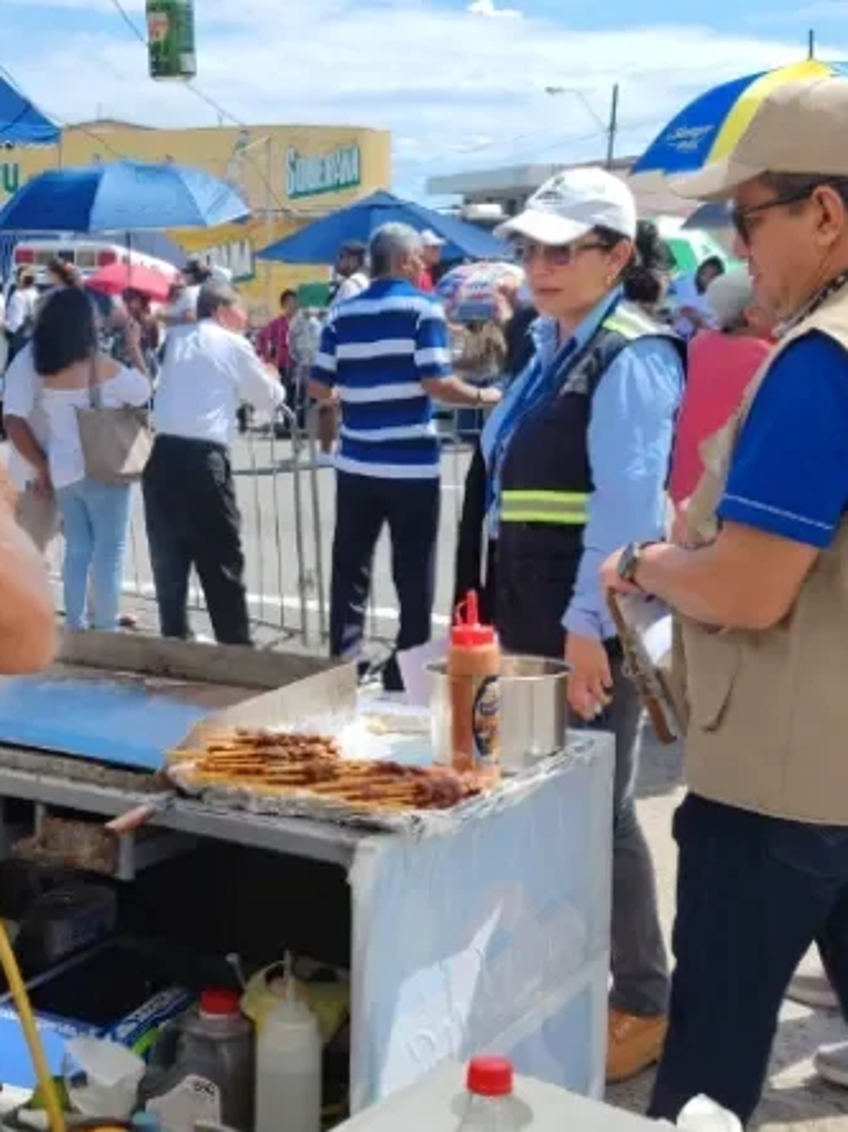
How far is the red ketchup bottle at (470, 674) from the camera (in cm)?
257.2
